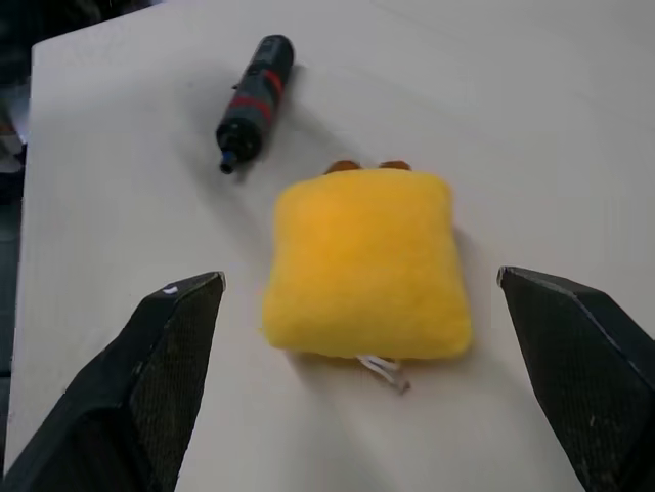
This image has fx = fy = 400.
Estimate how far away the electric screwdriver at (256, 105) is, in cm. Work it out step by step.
Real span ≈ 3.6 cm
Edges: (232, 95), (277, 114)
Span in the image = √((277 − 232)² + (114 − 95)²) = 49 px
Depth = focal length × real span ÷ span in the image = 400 × 3.6 ÷ 49 = 29.4 cm
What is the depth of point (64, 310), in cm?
23.1
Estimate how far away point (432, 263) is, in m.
0.161
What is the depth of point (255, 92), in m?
0.306
